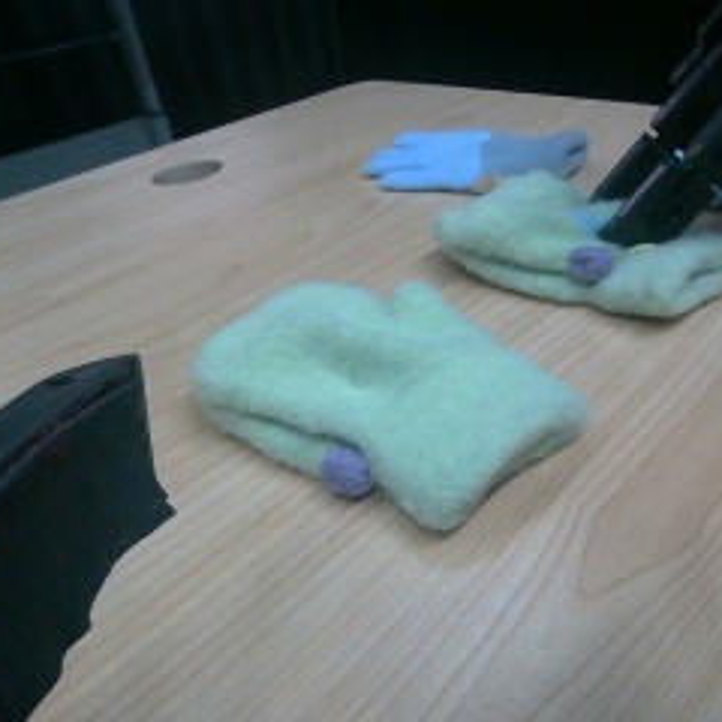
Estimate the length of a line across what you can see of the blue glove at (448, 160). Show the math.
Physical span ~ 13.0 cm
Opposite edges: (368, 160), (585, 160)
Span in pixels = 585 - 368 = 217 px
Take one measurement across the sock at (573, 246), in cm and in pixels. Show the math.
Physical span ~ 10.7 cm
Opposite edges: (454, 207), (717, 295)
Span in pixels = sqrt((717 - 454)**2 + (295 - 207)**2) = 277 px
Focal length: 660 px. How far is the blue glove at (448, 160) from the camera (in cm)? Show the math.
Distance from the camera = focal length * physical span / span in pixels = 660 * 13.0 / 217 = 39.5 cm
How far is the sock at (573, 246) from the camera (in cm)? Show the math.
Distance from the camera = focal length * physical span / span in pixels = 660 * 10.7 / 277 = 25.5 cm
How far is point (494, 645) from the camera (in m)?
0.140
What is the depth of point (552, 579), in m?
0.152
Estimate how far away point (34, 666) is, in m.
0.067
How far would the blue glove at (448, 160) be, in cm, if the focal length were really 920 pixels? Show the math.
Distance from the camera = focal length * physical span / span in pixels = 920 * 13.0 / 217 = 55.1 cm
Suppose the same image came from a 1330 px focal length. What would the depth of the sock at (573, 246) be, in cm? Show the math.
Distance from the camera = focal length * physical span / span in pixels = 1330 * 10.7 / 277 = 51.4 cm
